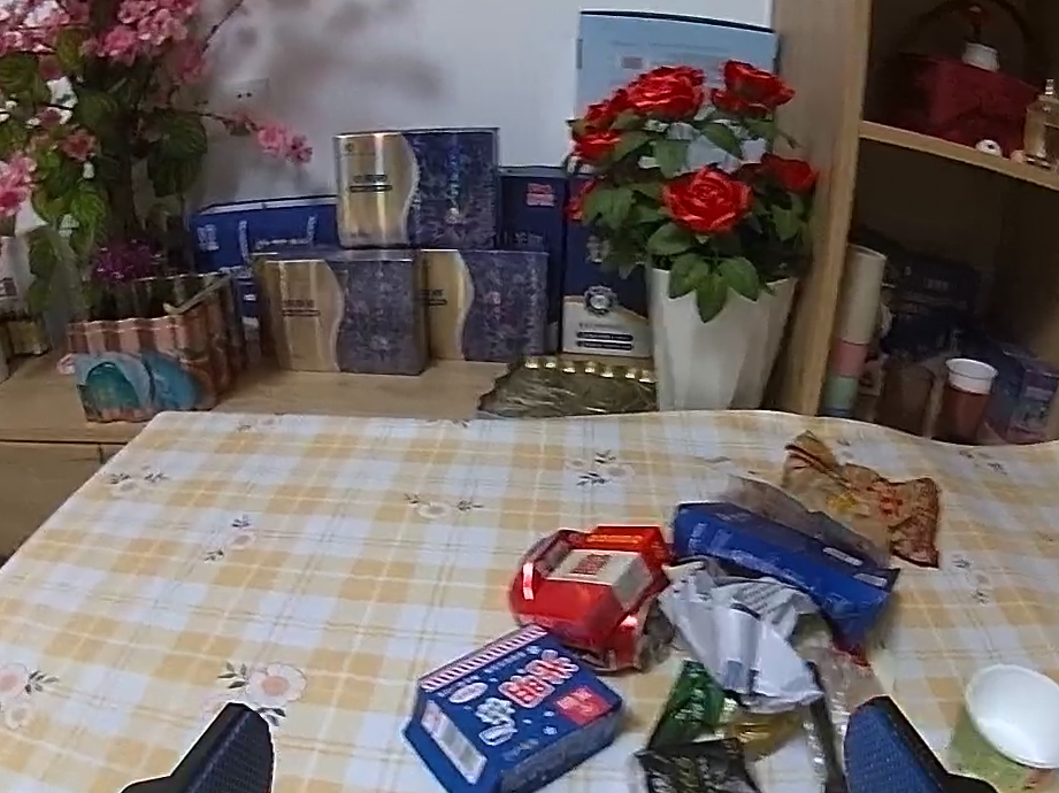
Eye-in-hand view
To be centred horizontally in the shot, must the white pot located at column 719, row 362 move to the right or to the left? left
What displacement of the white pot located at column 719, row 362, in camera-frame left/right, up/down and forward/back, would make it coincide with the small blue carton located at column 508, row 715? 0.208 metres left, 0.267 metres down, 0.399 metres back
Hey, can you tell me if the small blue carton located at column 508, row 715 is narrower than 0.2 metres? yes
